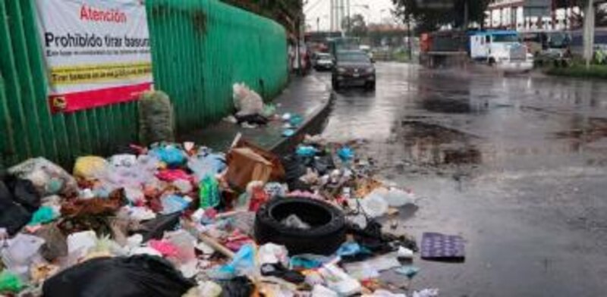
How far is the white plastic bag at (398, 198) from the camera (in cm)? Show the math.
Endpoints: (385, 194), (415, 202)
Actual size: about 34.2 cm
Size in the image = sqrt((415 - 385)^2 + (202 - 194)^2) = 31 px
Focal length: about 750 px
Distance = focal length * actual size / size in the image = 750 * 34.2 / 31 = 827.4 cm
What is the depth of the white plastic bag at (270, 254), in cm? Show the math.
Endpoints: (256, 254), (288, 254)
Actual size: about 24.8 cm
Size in the image = 288 - 256 = 32 px
Distance = focal length * actual size / size in the image = 750 * 24.8 / 32 = 581.2 cm
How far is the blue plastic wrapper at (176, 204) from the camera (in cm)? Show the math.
Endpoints: (161, 202), (192, 200)
Actual size: about 30.0 cm
Size in the image = sqrt((192 - 161)^2 + (202 - 200)^2) = 31 px
Distance = focal length * actual size / size in the image = 750 * 30.0 / 31 = 725.8 cm
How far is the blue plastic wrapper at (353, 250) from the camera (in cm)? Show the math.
Endpoints: (335, 253), (370, 250)
Actual size: about 29.7 cm
Size in the image = sqrt((370 - 335)^2 + (253 - 250)^2) = 35 px
Distance = focal length * actual size / size in the image = 750 * 29.7 / 35 = 636.4 cm
